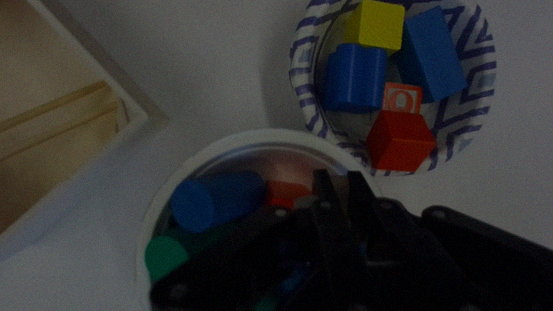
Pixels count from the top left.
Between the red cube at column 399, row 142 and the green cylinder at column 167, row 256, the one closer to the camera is the green cylinder.
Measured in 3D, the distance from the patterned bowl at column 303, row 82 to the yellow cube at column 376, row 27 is 6.2 cm.
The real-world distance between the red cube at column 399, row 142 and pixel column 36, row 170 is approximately 24.1 cm.
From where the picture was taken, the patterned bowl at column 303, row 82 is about 20.6 cm away.
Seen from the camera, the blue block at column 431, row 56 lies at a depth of 21.9 cm.
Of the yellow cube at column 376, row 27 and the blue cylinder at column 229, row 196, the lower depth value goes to the blue cylinder.
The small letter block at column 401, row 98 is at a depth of 22.3 cm.
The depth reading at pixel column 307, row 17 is 20.5 cm.
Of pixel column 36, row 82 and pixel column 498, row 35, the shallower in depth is pixel column 36, row 82.
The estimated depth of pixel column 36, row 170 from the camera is 21.5 cm.
